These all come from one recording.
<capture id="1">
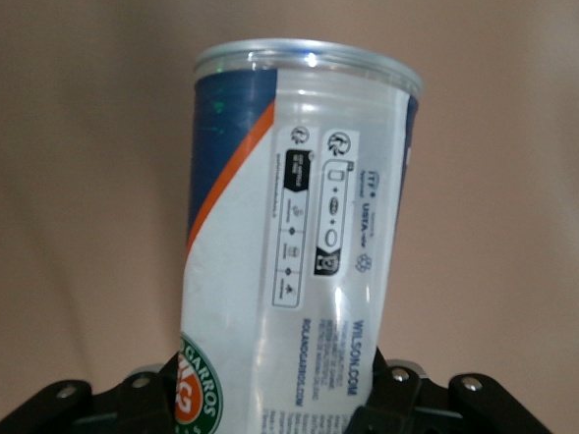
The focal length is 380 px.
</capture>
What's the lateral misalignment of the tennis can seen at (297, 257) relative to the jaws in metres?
right: 0.007 meters

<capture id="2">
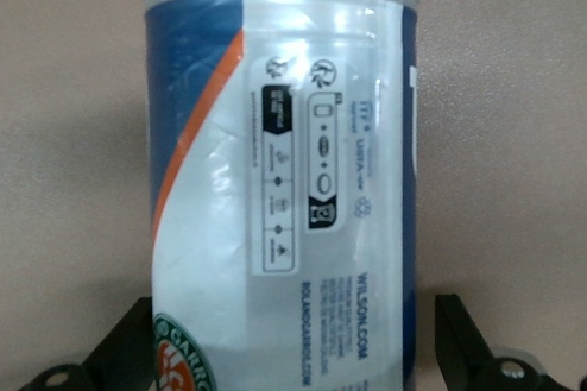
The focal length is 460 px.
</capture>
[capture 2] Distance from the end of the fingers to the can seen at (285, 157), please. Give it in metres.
approximately 0.083 meters

